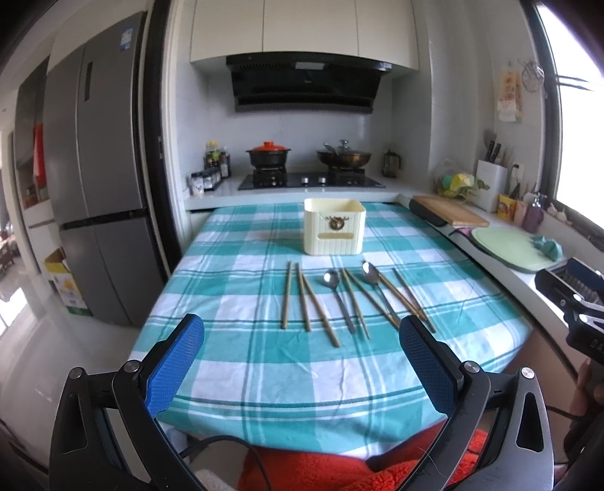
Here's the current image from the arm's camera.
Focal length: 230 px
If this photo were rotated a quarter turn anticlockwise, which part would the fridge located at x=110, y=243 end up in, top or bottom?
bottom

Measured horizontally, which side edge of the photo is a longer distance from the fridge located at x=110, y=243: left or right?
right

